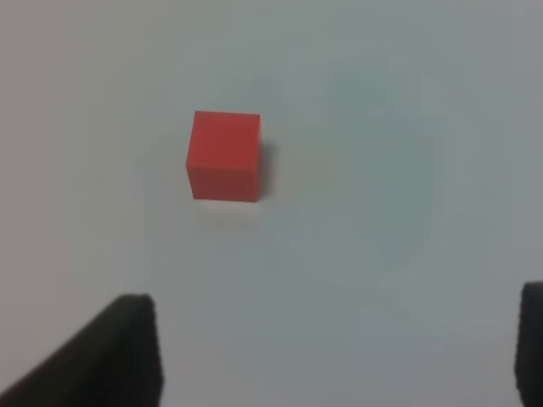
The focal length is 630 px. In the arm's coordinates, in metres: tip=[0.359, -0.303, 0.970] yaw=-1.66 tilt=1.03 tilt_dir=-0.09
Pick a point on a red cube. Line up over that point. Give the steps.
Red cube: at (225, 156)
Going straight down, the gripper lands: below the image
Gap right in the image ≈ -0.052 m
Gap up in the image ≈ 0.179 m
Image right, in the arm's axes = (cos(yaw), sin(yaw)) = (cos(-1.66), sin(-1.66)) = (-0.089, -0.996)
Image up, in the arm's axes = (-sin(yaw), cos(yaw)) = (0.996, -0.089)
Move = gap right × image right + gap up × image up = -0.052 × (-0.089, -0.996) + 0.179 × (0.996, -0.089) = (0.183, 0.036) m
Target = tip + move = (0.359, -0.303) + (0.183, 0.036) = (0.542, -0.267) m
Distance to move = √(0.183² + 0.036²) = 0.187 m
Lined up before moving (within 0.02 m)? 0.187 ≥ 0.02, so no
